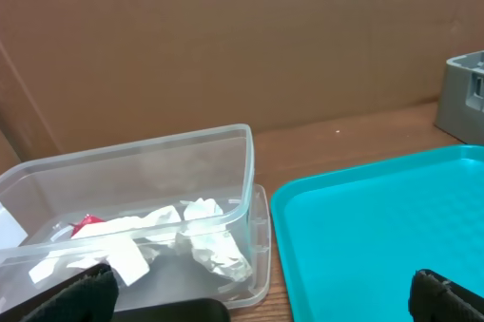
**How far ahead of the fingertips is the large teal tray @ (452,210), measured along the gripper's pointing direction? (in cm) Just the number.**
21.1

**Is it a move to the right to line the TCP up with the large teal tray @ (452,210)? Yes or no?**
yes

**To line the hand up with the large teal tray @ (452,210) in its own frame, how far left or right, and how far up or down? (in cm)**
20.4 to the right / 11.2 down

